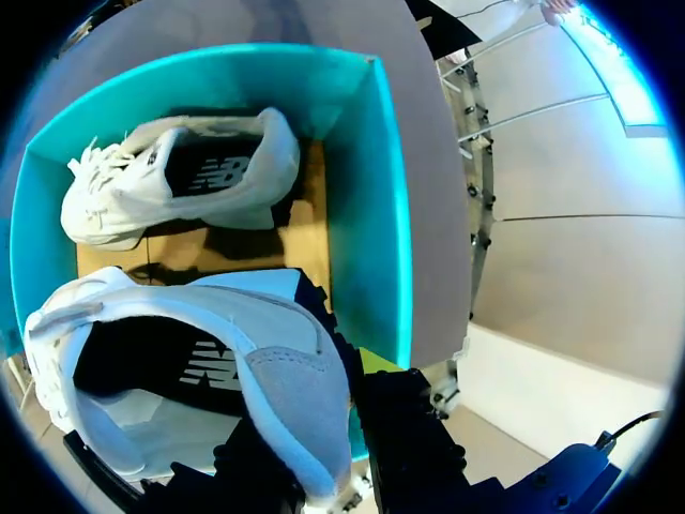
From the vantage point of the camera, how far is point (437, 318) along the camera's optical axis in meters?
0.32

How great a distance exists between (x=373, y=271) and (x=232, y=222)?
13.9 centimetres

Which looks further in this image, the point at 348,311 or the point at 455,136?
the point at 455,136

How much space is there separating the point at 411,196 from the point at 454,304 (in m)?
0.18

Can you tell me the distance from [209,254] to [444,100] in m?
0.45

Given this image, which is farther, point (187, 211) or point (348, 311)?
point (348, 311)

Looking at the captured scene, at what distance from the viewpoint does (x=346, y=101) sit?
0.527ft

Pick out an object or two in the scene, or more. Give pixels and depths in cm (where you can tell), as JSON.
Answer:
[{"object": "brown cardboard floor", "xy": [311, 229], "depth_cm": 24.2}, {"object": "teal shoebox", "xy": [373, 203], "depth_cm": 14.6}, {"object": "shoe", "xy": [192, 364]}]

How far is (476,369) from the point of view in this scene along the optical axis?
1.06m

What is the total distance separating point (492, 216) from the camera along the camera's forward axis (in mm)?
1274

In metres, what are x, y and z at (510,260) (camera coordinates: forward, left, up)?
(1.089, -1.023, 0.012)

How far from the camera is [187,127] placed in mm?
117

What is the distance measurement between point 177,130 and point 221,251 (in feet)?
0.44

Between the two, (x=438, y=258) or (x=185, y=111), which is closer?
(x=185, y=111)

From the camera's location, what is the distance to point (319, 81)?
13.3 cm

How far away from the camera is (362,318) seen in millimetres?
177

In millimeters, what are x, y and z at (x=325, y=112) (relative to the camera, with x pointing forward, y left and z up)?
(180, 14, 141)

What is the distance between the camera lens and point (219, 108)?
14.5 centimetres
